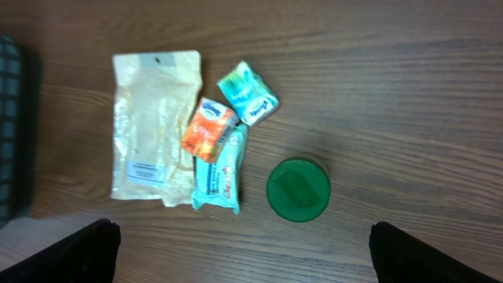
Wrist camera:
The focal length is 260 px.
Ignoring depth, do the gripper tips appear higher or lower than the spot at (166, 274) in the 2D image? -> The gripper tips are higher in the 2D image.
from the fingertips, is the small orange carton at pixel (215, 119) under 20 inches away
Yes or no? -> Yes.
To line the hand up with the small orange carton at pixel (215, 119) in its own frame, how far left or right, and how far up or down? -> It's 4.5 centimetres left and 4.0 centimetres down in the gripper's frame.
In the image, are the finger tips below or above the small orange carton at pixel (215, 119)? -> In the image, the finger tips are below the small orange carton at pixel (215, 119).
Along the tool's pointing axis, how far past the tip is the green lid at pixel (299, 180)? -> Approximately 14.6 centimetres.
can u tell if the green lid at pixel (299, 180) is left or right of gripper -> Right for the green lid at pixel (299, 180).
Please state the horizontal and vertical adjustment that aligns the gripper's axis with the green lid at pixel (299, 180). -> Aligning the claw with the green lid at pixel (299, 180) in the tool frame takes 5.0 centimetres right and 7.2 centimetres down.
